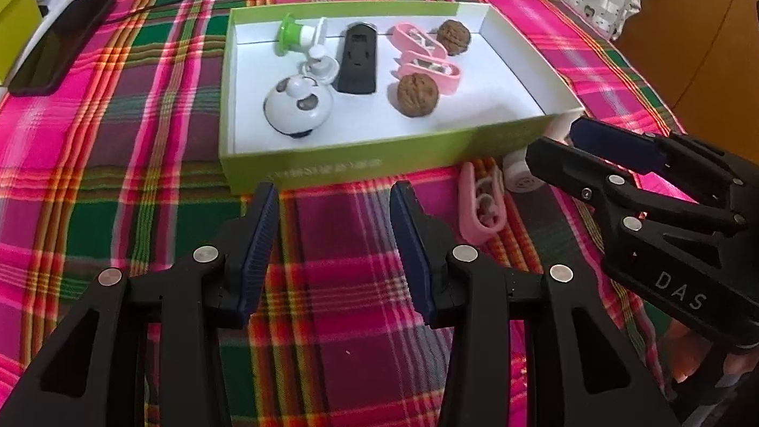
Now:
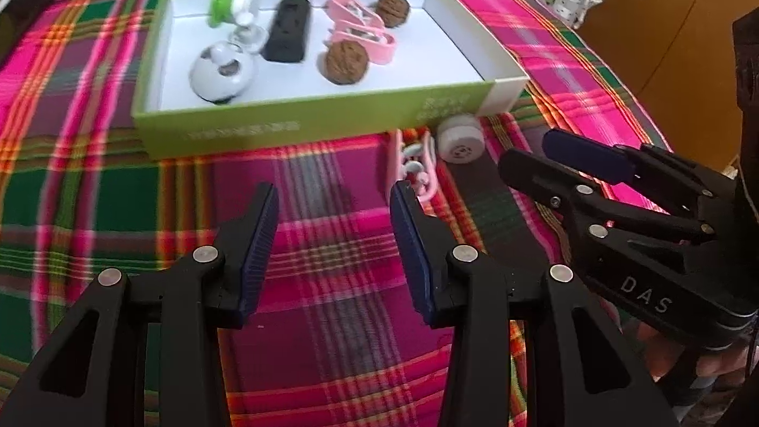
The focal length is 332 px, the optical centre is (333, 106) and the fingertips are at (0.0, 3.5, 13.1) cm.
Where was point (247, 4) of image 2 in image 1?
[317, 35]
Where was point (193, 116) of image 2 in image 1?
[278, 154]
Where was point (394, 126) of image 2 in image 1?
[466, 159]
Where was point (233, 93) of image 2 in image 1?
[311, 127]
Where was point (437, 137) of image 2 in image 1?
[503, 169]
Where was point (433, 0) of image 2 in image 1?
[490, 26]
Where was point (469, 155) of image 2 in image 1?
[532, 186]
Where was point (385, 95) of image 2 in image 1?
[457, 131]
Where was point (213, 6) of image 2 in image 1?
[279, 35]
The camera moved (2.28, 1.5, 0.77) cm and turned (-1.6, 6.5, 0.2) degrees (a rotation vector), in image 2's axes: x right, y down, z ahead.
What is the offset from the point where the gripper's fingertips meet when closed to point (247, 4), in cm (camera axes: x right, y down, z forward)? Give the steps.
In image 1: (317, 35)
Lens distortion: too large to triangulate
Depth: about 22.0 cm
Right of the camera: about -6.0 cm
Down from the camera: about -7.1 cm
From the fingertips = (right, down, depth) - fingertips = (-6.0, -7.1, 22.0) - (0.0, 3.5, 13.1) = (-6.0, -10.6, 8.9) cm
Would closing now pinch that exact spot? no
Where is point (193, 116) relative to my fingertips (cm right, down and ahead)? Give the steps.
In image 1: (278, 154)
Lens distortion: too large to triangulate
Depth: about 14.1 cm
Right of the camera: about -6.4 cm
Down from the camera: about 0.5 cm
From the fingertips = (right, down, depth) - fingertips = (-6.4, 0.5, 14.1) - (0.0, 3.5, 13.1) = (-6.4, -3.0, 1.0) cm
Would closing now pinch that exact spot? no
